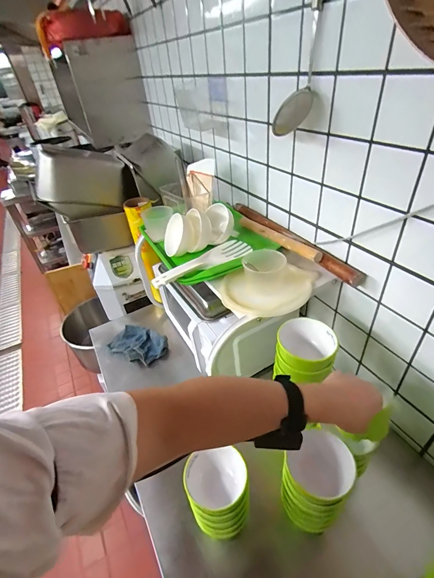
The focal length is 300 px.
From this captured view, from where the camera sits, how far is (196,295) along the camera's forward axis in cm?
78.7

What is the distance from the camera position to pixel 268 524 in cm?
63.2

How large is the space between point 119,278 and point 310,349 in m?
0.860

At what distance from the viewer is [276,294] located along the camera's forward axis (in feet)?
2.191

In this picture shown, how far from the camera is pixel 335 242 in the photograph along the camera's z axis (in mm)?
695

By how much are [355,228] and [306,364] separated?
0.975 feet

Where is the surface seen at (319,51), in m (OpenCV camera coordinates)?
(0.187, -0.436, 0.552)

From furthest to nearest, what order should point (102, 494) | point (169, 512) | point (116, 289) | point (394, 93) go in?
point (116, 289), point (169, 512), point (394, 93), point (102, 494)

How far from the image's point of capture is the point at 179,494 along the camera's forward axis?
67.9 centimetres

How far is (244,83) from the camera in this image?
0.772 metres

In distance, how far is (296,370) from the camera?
567mm

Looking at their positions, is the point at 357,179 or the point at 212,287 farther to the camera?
the point at 212,287

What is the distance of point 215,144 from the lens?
3.327 ft

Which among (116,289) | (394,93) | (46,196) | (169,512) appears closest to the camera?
(394,93)

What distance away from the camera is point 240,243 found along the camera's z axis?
32.45 inches

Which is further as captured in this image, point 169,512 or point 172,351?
point 172,351

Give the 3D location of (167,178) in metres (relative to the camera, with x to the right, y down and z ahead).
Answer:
(-0.189, -0.420, 1.145)

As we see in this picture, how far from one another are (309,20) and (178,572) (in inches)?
42.62

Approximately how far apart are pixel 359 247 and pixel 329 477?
1.476ft

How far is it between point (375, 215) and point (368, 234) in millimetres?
50

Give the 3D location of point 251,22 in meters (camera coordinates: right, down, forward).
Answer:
(0.079, -0.621, 0.701)

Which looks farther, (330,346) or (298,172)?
(298,172)

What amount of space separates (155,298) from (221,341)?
608mm
